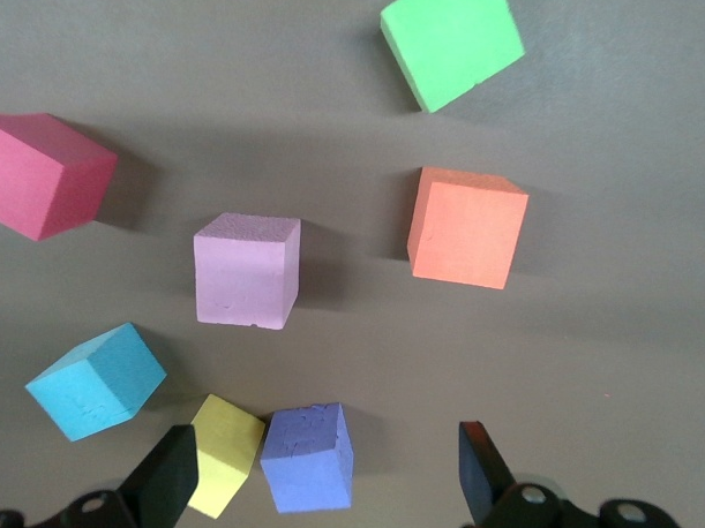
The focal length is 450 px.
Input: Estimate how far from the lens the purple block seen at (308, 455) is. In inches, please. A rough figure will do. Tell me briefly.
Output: It's 14 inches away.
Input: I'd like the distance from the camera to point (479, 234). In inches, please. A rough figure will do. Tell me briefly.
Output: Its depth is about 11 inches.
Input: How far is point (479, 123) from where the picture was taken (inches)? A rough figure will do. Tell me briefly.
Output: Maybe 12 inches.
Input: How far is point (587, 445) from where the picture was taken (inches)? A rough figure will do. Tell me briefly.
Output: It's roughly 15 inches from the lens.
